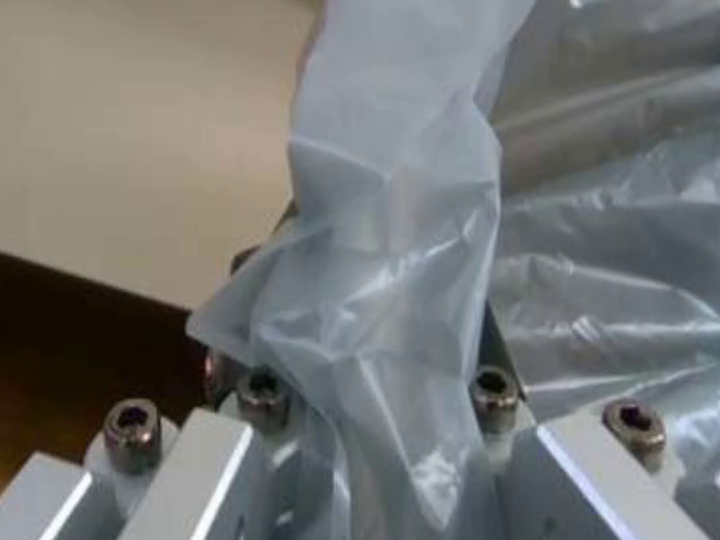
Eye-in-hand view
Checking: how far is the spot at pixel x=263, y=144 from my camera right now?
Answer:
Looks like 29.4 centimetres.
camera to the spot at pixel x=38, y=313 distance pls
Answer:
About 56.1 centimetres from the camera.
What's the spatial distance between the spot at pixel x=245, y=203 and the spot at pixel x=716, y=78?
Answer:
The distance is about 21.1 centimetres.
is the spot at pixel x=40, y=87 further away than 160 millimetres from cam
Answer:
Yes
